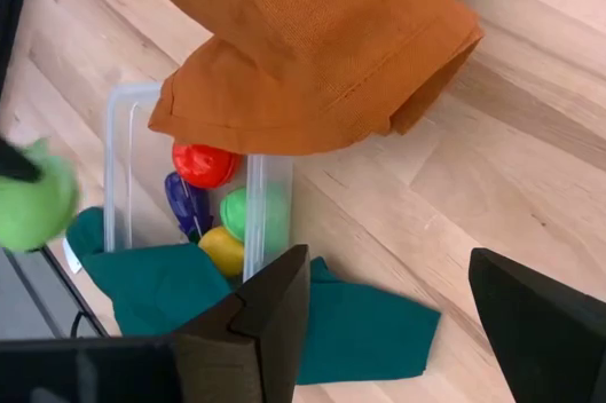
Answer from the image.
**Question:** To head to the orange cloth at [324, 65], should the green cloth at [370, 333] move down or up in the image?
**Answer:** up

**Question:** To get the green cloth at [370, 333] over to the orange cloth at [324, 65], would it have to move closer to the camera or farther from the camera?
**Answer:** closer

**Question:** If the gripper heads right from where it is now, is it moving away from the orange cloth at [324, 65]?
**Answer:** yes

